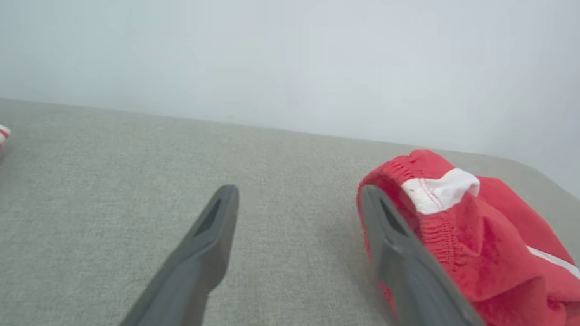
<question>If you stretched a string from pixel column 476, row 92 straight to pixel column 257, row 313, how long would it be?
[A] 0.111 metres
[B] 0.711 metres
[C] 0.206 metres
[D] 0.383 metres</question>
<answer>B</answer>
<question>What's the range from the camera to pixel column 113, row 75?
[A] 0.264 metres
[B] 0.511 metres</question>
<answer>B</answer>
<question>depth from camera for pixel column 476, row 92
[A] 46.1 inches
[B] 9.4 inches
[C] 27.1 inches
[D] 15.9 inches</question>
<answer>C</answer>
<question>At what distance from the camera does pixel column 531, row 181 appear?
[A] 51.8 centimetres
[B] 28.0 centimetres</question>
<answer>A</answer>
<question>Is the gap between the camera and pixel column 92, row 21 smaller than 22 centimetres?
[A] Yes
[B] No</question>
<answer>B</answer>
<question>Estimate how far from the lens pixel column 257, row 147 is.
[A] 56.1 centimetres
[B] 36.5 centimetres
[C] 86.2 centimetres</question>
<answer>B</answer>
